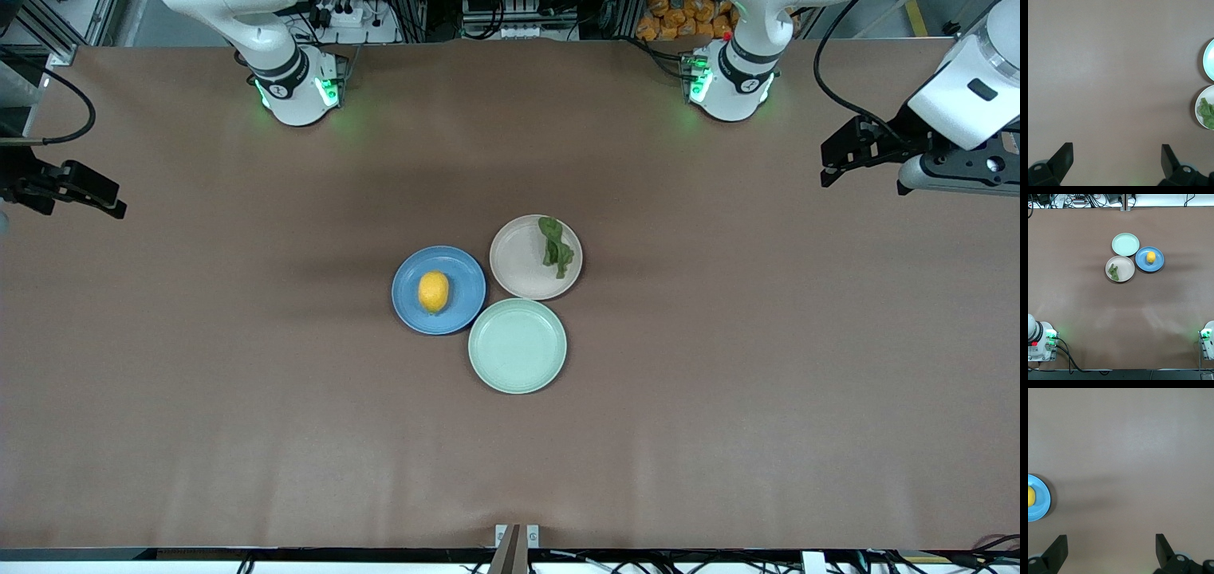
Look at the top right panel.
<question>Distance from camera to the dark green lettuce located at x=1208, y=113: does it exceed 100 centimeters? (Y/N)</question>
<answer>N.</answer>
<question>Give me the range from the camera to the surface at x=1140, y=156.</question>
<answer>Approximately 67.0 centimeters.</answer>
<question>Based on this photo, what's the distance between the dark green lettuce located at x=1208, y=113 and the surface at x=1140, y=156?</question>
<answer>Straight line: 34.5 centimeters.</answer>
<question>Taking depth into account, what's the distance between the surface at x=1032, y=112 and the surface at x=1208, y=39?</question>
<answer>roughly 79.8 centimeters</answer>
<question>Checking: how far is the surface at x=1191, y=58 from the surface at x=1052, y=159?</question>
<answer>The distance is about 62.6 centimeters.</answer>
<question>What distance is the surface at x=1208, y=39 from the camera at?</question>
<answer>I'd estimate 59.2 centimeters.</answer>
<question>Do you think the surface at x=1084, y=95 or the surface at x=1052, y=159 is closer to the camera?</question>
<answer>The surface at x=1052, y=159 is the nearer one.</answer>
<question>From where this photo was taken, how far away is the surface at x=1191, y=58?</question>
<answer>Maybe 60.4 centimeters.</answer>
